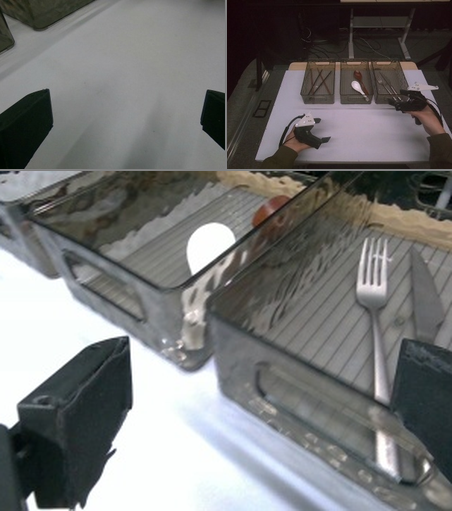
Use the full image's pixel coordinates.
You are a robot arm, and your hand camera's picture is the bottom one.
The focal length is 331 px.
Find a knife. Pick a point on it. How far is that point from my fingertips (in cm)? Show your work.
Where the fingertips would meet: at (255, 348), depth ≈ 11.2 cm
Knife: at (427, 296), depth ≈ 26.3 cm
Ahead = object depth − fingertip depth = 26.3 − 11.2 = 15.1 cm
Right of the fingertips ≈ 15.0 cm
Down from the fingertips ≈ -3.3 cm
Straight-line distance = √(ahead² + right² + down²) = √(15.1² + 15.0² + (-3.3)²) = 21.5 cm
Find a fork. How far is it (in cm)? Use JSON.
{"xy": [370, 283], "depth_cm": 27.3}
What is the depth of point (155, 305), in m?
0.190
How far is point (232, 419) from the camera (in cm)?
20.5
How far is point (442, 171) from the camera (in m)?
0.280
